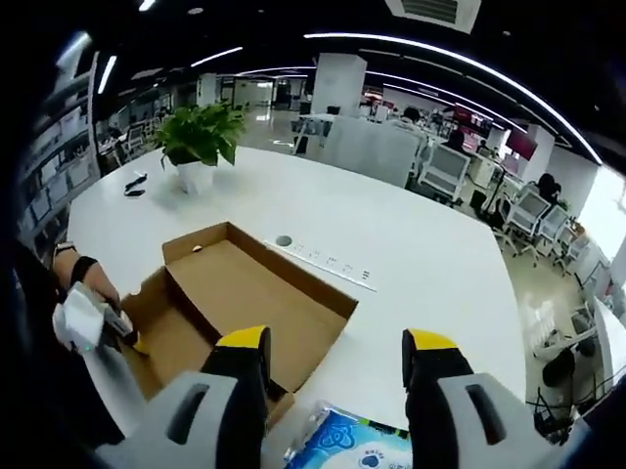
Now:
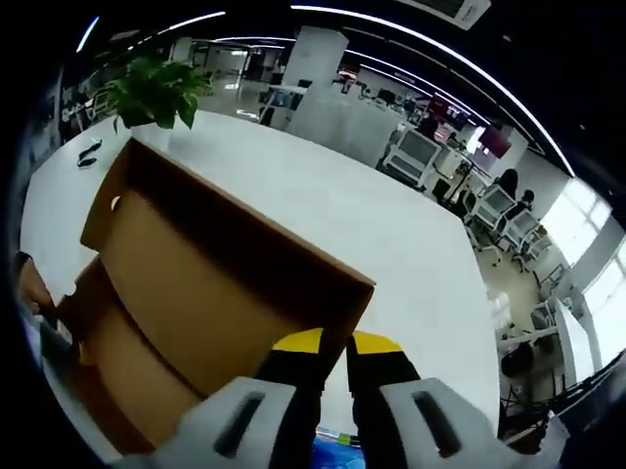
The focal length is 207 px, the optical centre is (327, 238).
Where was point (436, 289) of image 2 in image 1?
[463, 295]
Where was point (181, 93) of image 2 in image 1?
[220, 134]
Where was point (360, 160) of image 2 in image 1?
[391, 182]
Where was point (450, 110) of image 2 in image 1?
[474, 119]
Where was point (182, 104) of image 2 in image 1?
[222, 144]
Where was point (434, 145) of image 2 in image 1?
[463, 156]
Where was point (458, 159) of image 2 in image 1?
[491, 168]
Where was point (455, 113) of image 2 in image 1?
[479, 121]
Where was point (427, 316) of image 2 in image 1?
[453, 319]
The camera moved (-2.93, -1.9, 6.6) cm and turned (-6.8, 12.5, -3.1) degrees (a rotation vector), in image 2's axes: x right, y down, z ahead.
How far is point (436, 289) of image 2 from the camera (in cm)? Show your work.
Same point in image 1: (463, 295)
Lens distortion: too large to triangulate
Estimated depth ≈ 43.9 cm
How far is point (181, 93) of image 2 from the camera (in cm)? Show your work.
Same point in image 1: (220, 134)
Lens distortion: too large to triangulate
Estimated depth ≈ 34.9 cm
